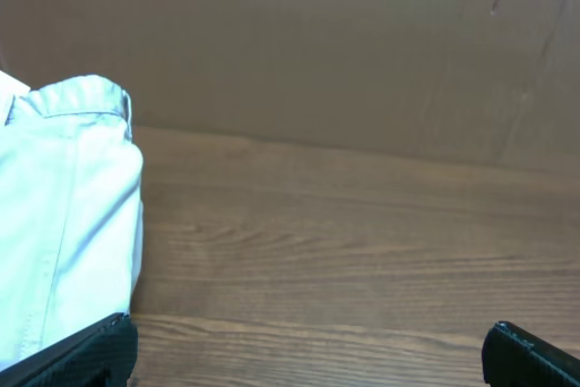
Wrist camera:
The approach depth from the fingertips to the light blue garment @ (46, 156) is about 0.166 metres.
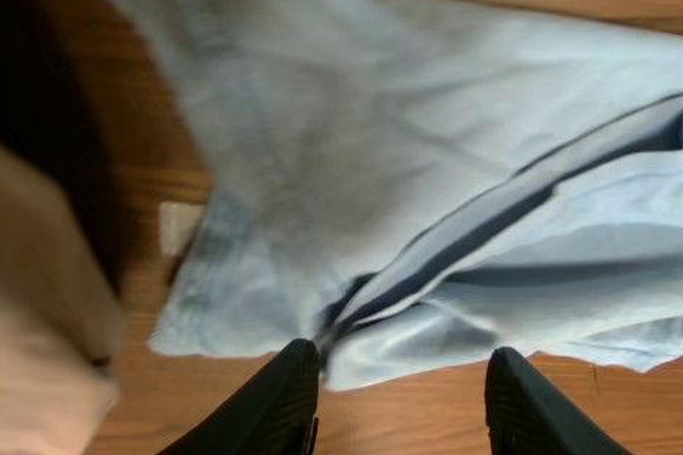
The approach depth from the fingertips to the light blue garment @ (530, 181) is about 0.092 metres.
